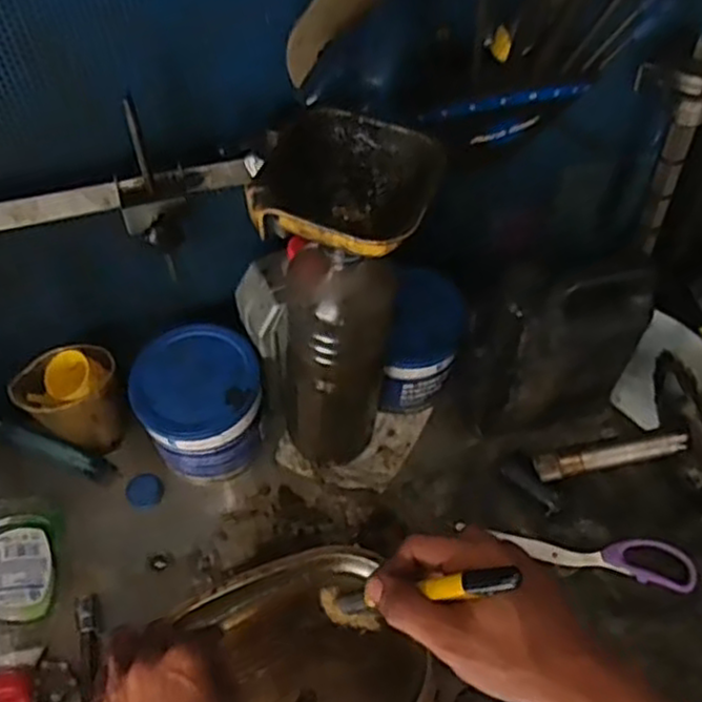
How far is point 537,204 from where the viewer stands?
2.155 feet

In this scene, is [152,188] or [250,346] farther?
[250,346]

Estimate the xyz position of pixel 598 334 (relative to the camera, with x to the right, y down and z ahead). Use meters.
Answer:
(0.185, -0.012, 0.560)

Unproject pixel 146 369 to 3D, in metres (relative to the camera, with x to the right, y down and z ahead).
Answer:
(-0.164, 0.015, 0.601)

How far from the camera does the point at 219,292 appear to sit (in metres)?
0.619

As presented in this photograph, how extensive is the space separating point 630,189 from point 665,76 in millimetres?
141

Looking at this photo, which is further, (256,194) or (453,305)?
(453,305)

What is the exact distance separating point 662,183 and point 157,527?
0.508 m

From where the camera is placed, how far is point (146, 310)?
2.045ft

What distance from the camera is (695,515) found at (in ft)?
2.046

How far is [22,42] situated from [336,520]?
420 millimetres

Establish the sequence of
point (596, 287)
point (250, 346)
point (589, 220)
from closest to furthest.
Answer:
1. point (596, 287)
2. point (250, 346)
3. point (589, 220)

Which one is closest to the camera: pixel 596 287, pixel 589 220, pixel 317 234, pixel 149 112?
pixel 317 234

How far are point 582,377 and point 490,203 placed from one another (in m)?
0.171

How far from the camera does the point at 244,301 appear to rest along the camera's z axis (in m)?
0.608

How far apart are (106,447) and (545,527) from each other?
1.277 ft

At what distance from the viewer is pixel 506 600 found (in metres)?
0.419

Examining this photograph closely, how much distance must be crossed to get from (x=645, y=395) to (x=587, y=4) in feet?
1.173

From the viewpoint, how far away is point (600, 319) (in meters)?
0.557

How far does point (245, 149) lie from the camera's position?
1.673 ft

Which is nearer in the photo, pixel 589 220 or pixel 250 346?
pixel 250 346

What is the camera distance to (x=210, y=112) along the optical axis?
1.592 feet

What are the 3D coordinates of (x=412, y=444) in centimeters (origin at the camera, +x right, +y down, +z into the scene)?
(5.6, 8.4, 67.8)
